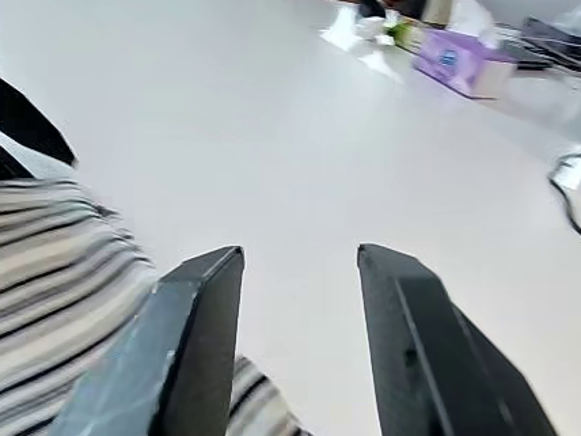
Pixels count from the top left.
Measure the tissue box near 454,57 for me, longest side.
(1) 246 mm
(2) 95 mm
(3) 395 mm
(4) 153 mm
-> 4
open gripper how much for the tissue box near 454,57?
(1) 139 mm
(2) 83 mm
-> 2
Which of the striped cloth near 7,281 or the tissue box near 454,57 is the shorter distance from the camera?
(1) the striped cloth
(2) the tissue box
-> 1
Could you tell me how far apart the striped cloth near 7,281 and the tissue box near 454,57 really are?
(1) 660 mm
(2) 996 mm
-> 1
